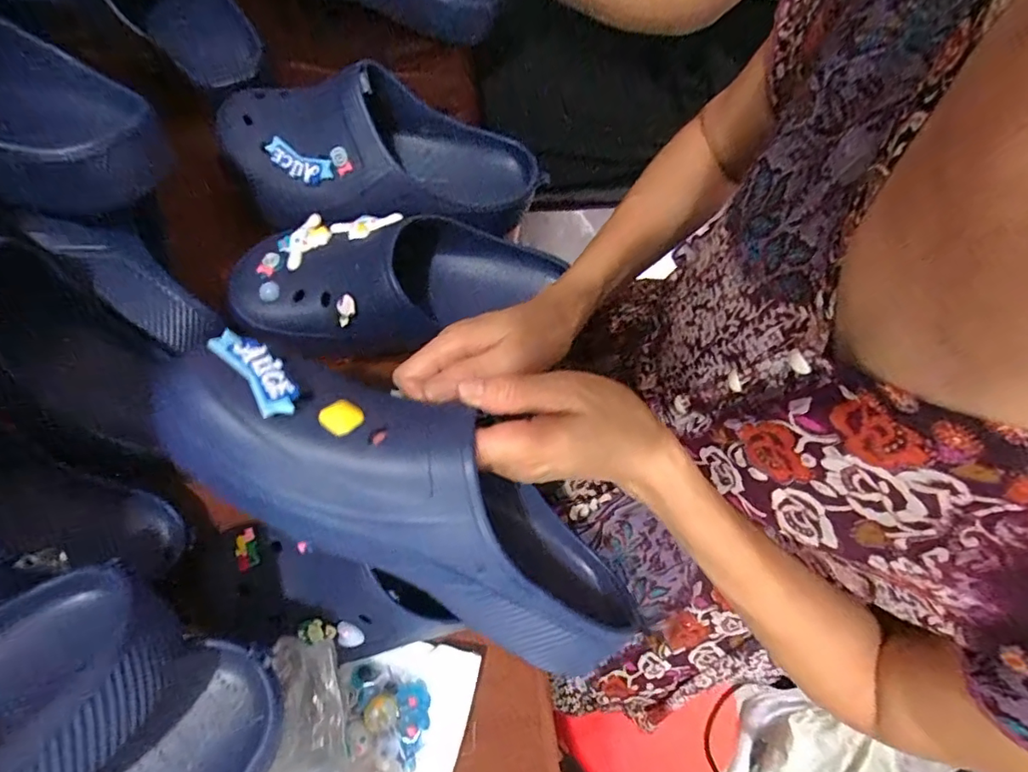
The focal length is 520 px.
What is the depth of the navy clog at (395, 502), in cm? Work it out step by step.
Edge pixels: (157, 376), (638, 623)
Real span ≈ 29.8 cm
Span in the image = √((638 − 157)² + (623 − 376)²) = 541 px
Distance from the camera = focal length × real span ÷ span in the image = 520 × 29.8 ÷ 541 = 28.6 cm
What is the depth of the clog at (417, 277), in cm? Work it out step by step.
Edge pixels: (227, 286), (559, 277)
Real span ≈ 26.9 cm
Span in the image = √((559 − 227)² + (286 − 277)²) = 332 px
Distance from the camera = focal length × real span ÷ span in the image = 520 × 26.9 ÷ 332 = 42.1 cm
